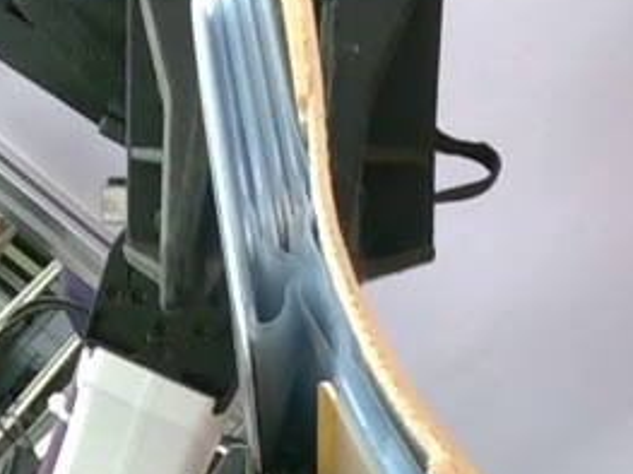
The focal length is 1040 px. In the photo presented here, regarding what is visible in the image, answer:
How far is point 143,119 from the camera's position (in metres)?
0.24

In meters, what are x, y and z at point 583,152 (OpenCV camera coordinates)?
(0.162, -0.050, 0.638)

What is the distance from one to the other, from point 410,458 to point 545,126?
1.812 feet

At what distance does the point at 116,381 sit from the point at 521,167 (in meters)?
0.37

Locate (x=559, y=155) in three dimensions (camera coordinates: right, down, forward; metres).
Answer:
(0.149, -0.049, 0.643)

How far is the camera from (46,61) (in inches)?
13.11

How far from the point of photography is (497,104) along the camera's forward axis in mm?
640

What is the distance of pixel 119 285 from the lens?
13.52 inches

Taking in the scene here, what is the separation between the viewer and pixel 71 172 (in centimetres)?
74.6

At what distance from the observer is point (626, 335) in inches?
27.06

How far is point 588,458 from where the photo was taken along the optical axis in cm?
74.0

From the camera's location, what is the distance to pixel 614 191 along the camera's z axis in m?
0.64

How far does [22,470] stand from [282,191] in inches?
23.42

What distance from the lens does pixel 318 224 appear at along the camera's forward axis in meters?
0.12

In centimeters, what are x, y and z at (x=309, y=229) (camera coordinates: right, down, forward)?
(-0.1, -0.1, 12.7)
